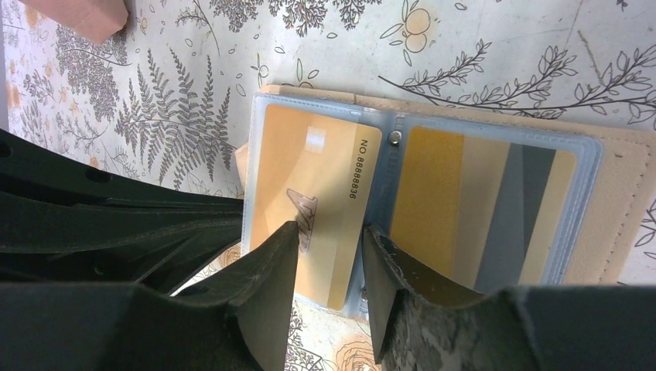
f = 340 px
Considering the open card holder at (619, 209) and the glossy yellow credit card at (317, 171), which is farther from the gripper's fingertip position?

The open card holder.

Which way does the grey-striped credit card at (480, 201) need to move, left or right, to be horizontally centred in the photo?

Left.

